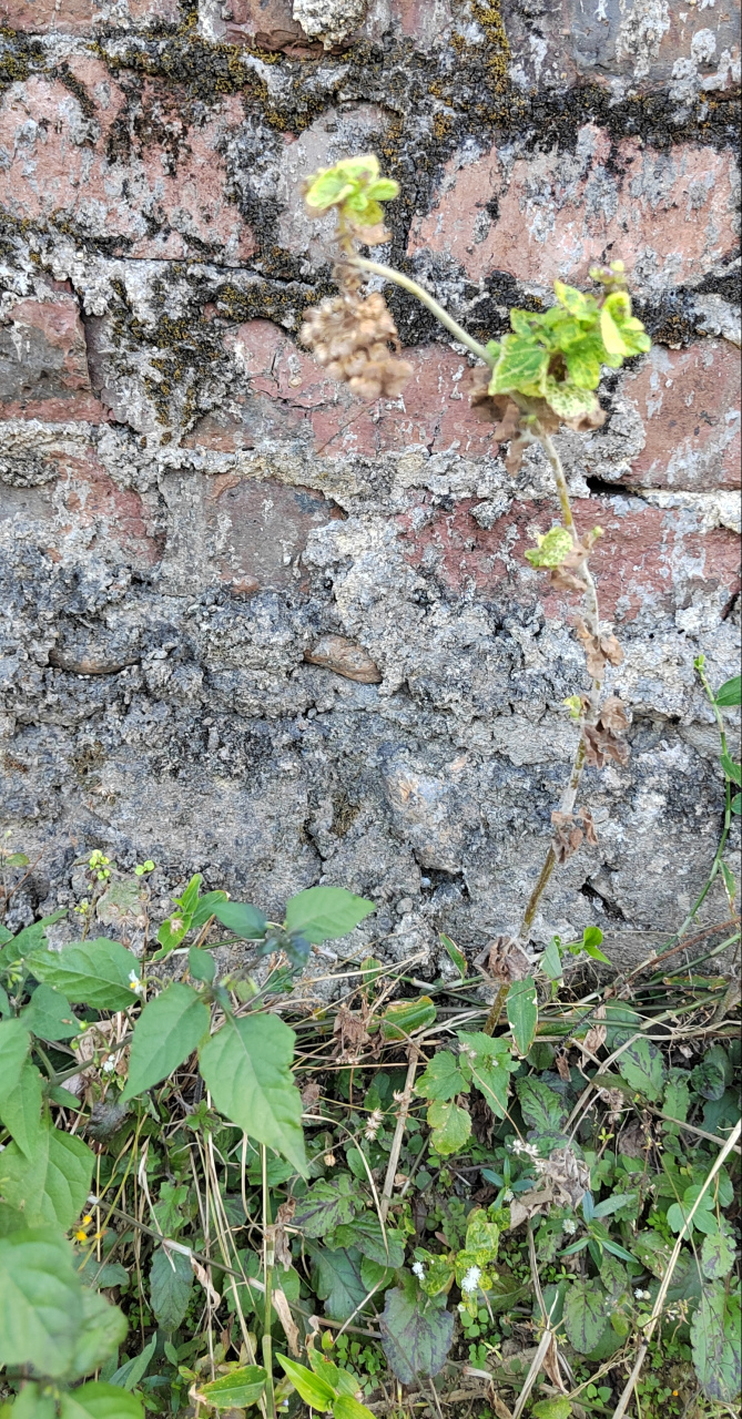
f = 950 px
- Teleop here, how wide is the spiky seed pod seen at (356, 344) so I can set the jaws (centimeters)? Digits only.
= 4.9
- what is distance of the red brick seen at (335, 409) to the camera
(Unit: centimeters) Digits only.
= 76.9
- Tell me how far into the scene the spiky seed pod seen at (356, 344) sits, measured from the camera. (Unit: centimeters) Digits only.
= 55.3
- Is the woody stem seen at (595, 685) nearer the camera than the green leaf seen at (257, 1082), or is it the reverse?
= green leaf
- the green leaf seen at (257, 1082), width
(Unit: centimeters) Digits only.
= 4.8
